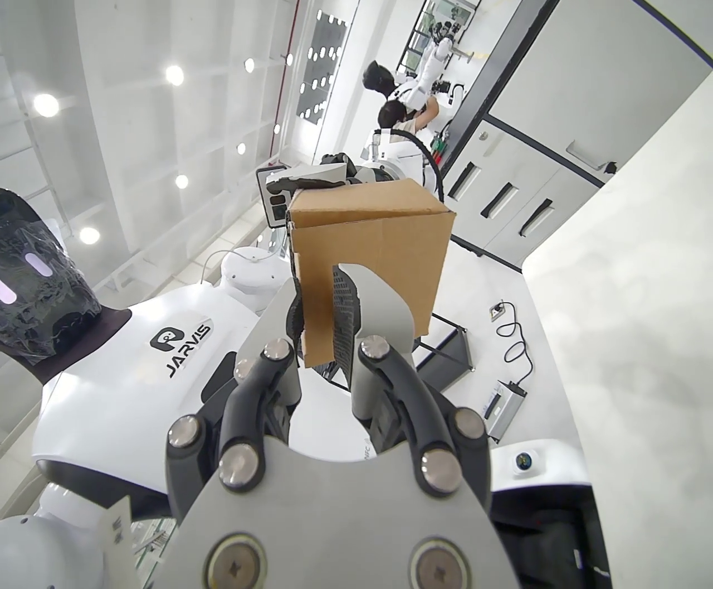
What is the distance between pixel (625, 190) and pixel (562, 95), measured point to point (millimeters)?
Around 378 millimeters
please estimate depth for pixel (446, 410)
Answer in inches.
Around 2.9 inches
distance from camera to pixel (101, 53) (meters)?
Around 3.012 meters
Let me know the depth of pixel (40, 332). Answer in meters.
Around 0.318 meters
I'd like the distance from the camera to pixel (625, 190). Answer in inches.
Around 16.5 inches
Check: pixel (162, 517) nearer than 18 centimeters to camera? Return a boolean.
False
